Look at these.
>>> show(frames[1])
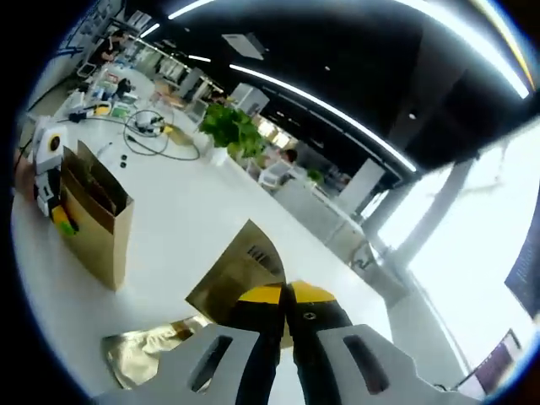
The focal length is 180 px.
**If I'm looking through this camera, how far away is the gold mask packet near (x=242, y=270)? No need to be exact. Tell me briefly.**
The depth is 12 cm.

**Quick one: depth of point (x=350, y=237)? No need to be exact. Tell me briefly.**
I'd say 269 cm.

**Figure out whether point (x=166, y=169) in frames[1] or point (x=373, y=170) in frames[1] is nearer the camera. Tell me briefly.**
I'd say point (x=166, y=169) in frames[1].

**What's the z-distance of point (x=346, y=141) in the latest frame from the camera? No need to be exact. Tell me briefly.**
487 cm.

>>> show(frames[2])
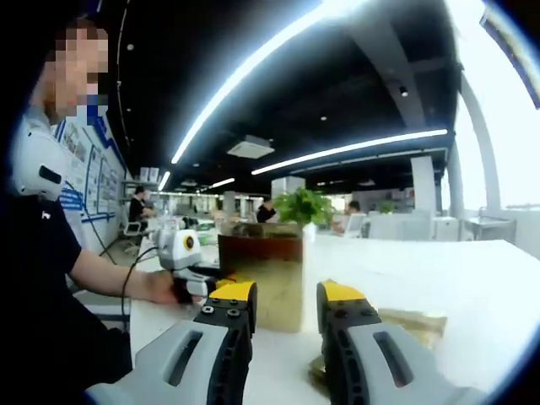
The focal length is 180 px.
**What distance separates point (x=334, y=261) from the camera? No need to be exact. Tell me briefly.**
Roughly 61 cm.

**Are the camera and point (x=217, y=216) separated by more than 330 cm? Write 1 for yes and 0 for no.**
0

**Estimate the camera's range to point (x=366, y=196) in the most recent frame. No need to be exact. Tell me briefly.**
492 cm from the camera.

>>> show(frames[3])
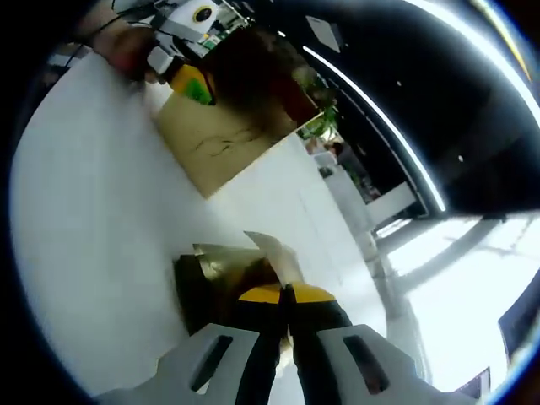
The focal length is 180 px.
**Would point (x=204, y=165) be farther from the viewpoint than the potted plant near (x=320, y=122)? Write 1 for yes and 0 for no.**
0

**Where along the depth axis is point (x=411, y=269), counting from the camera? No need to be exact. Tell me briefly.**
Approximately 223 cm.

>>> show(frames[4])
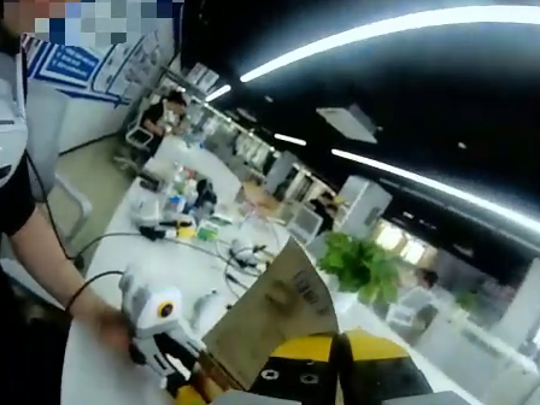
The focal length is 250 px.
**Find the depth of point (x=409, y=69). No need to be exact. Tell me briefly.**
That's 225 cm.

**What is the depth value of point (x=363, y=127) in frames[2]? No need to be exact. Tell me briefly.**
Point (x=363, y=127) in frames[2] sits about 336 cm away.

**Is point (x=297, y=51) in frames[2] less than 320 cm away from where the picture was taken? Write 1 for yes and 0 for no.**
1

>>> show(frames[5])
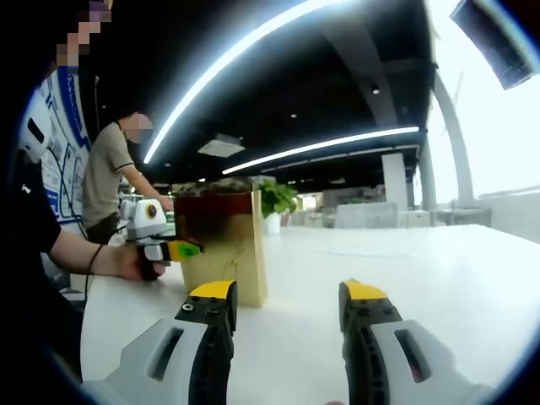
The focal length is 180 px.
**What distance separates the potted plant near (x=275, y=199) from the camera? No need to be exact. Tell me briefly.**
Around 96 cm.

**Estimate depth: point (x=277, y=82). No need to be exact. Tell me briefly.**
Its depth is about 242 cm.

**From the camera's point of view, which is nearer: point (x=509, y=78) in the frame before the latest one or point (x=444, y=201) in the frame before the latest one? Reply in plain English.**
Looks like point (x=509, y=78) in the frame before the latest one.

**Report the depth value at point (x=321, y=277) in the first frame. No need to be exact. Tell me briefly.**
63 cm, roughly.

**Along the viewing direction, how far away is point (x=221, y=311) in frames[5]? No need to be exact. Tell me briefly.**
7 cm or so.

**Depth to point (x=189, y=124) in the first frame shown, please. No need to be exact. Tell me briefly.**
Roughly 117 cm from the viewpoint.

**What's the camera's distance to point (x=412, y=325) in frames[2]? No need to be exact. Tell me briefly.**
I'd estimate 15 cm.

